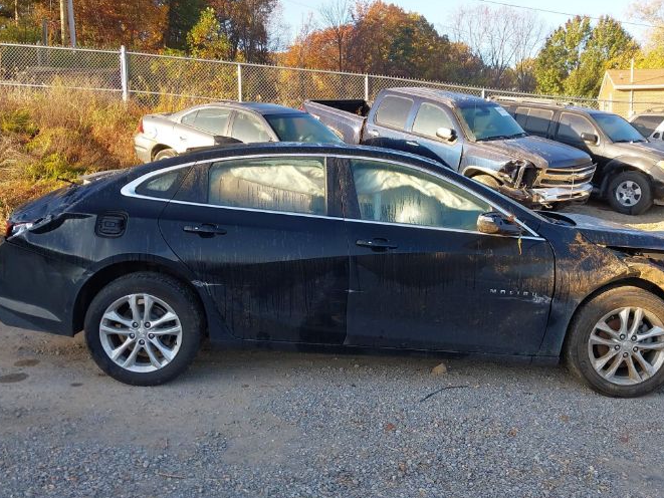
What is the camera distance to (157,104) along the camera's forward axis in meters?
15.5

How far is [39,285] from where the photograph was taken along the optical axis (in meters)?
4.51

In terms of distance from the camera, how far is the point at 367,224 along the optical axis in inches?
175

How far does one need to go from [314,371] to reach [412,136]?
672 cm

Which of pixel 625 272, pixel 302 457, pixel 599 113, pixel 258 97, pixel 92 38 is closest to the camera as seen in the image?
pixel 302 457

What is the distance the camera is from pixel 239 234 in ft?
14.6

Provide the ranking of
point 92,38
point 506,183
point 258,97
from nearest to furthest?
point 506,183
point 258,97
point 92,38

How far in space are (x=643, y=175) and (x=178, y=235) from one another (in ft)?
32.0

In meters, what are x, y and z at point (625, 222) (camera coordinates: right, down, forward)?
(4.98, -0.45, 11.29)

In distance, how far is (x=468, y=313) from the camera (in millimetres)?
4369

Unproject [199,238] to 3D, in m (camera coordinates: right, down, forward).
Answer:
(-0.86, -0.07, 4.43)

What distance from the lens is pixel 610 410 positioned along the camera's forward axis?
4.23 meters

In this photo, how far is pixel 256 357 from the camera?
5.07 m

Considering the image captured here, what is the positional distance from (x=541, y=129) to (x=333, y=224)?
9782 mm

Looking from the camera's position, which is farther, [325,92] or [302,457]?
[325,92]

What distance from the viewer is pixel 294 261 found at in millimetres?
4382

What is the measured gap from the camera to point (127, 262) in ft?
14.6

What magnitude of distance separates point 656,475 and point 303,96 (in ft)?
50.0

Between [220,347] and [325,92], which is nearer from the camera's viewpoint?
[220,347]

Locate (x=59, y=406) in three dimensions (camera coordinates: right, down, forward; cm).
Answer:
(-165, 96, 420)

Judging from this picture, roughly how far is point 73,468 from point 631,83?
44.0 metres

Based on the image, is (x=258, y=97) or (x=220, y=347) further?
(x=258, y=97)

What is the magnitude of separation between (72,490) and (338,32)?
45748mm
